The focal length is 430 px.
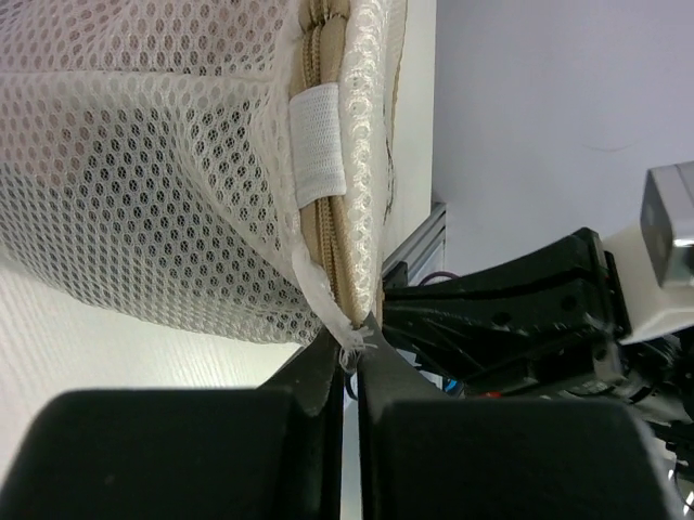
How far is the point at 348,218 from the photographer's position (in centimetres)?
12.0

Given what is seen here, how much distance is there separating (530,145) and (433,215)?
18.4 cm

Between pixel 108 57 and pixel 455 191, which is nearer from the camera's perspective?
pixel 108 57

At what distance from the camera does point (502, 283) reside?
225 mm

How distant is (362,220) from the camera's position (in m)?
0.12

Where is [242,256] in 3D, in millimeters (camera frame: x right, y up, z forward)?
(-40, 2, 152)

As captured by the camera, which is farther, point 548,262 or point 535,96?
point 535,96

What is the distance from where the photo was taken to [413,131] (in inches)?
22.41

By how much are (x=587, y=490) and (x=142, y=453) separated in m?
0.03

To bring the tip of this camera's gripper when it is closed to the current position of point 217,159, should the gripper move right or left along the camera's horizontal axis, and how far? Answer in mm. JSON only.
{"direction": "left", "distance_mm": 42}

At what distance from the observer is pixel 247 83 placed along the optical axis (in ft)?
0.44

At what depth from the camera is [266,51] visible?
0.437ft

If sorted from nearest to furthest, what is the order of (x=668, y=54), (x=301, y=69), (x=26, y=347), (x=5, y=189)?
(x=301, y=69) < (x=5, y=189) < (x=26, y=347) < (x=668, y=54)

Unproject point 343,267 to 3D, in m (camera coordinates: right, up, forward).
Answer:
(-0.003, -0.001, 0.120)

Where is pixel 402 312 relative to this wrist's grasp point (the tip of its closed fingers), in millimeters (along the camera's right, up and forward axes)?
(29, -10, 88)

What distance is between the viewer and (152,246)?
6.08 inches

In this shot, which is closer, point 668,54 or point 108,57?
point 108,57

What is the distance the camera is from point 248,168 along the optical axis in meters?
0.14

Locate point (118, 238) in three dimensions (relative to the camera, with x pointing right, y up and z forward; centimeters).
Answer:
(-8.6, 0.8, 15.4)

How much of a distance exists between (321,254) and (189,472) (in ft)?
0.30

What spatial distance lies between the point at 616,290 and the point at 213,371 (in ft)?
0.84

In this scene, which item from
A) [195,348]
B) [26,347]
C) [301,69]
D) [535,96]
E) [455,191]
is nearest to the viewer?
[301,69]

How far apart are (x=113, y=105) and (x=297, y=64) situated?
6.4 centimetres

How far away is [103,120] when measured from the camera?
141 millimetres

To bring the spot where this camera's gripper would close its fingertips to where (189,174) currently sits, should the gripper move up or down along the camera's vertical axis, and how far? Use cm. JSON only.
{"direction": "up", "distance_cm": 4.8}

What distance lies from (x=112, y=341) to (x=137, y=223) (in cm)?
11.0

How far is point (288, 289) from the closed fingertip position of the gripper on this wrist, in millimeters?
23
